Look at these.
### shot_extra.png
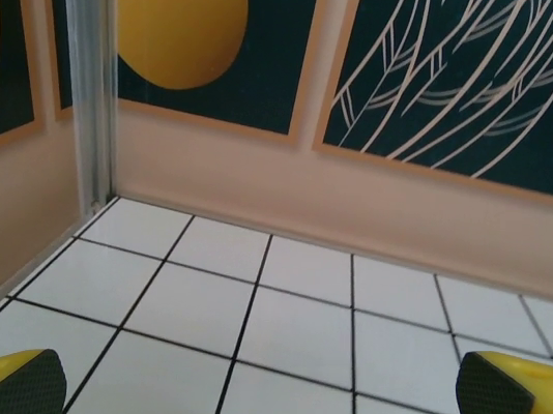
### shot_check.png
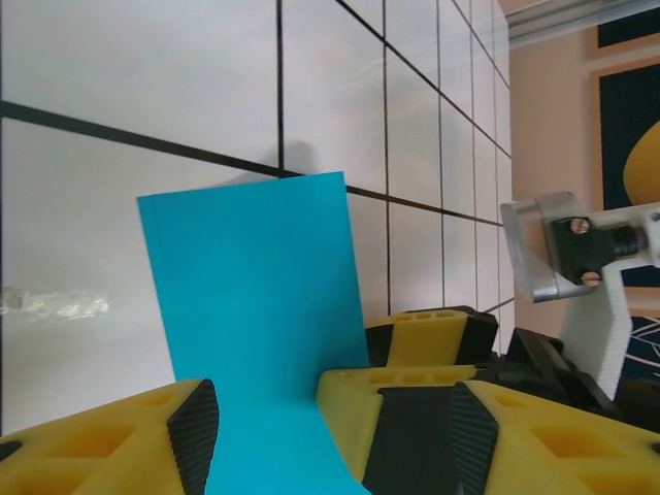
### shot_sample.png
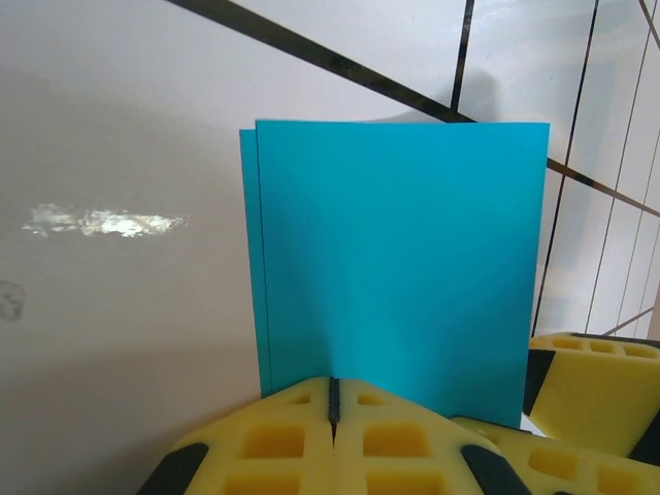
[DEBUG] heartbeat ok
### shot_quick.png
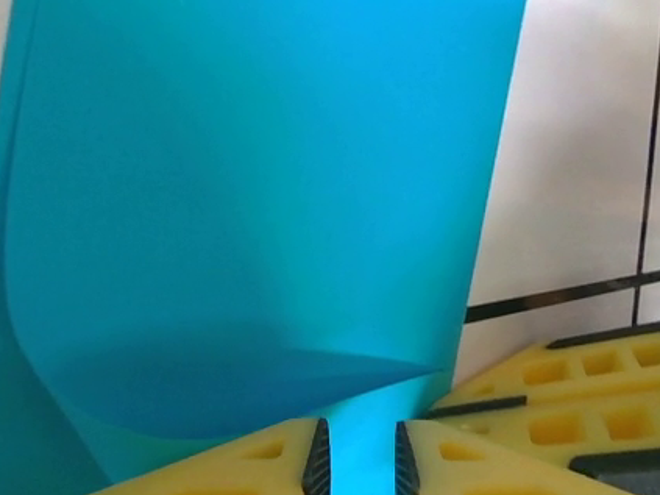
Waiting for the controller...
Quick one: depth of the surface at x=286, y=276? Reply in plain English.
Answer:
Roughly 10.6 cm from the viewpoint.
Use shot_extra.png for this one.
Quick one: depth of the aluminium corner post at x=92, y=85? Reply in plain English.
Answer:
Approximately 46.3 cm.
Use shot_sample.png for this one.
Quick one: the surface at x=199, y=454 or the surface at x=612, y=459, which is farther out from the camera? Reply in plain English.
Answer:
The surface at x=612, y=459 lies farther out.
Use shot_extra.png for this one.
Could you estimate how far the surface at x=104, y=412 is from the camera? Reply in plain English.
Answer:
The depth is 27.2 cm.
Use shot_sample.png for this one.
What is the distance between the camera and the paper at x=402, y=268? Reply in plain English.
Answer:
It's about 10.2 cm away.
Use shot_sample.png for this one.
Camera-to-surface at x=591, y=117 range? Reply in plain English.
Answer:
19.4 cm, roughly.
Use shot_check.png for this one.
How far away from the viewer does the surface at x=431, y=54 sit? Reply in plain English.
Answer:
About 32.8 cm from the camera.
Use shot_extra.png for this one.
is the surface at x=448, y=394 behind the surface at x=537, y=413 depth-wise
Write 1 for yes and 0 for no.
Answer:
1
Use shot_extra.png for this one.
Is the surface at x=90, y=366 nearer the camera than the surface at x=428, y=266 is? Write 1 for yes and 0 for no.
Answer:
1
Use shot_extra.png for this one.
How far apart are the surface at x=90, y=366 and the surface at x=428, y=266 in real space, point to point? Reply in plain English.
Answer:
I'd say 39.6 cm.
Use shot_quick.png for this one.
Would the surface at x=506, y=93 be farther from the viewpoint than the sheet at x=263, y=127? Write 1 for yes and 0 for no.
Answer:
1
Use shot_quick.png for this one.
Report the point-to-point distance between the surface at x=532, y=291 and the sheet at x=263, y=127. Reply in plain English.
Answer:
It's about 8.7 cm.
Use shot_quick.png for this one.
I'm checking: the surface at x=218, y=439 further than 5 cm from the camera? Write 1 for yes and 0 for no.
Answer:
1
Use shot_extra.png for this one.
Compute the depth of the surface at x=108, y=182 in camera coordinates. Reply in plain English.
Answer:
I'd say 53.3 cm.
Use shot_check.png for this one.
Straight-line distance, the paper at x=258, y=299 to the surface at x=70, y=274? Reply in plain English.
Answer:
It's about 6.5 cm.
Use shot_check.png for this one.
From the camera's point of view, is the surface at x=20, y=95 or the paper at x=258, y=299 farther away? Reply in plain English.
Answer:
the paper at x=258, y=299
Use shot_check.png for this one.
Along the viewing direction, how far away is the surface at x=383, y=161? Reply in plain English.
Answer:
25.4 cm from the camera.
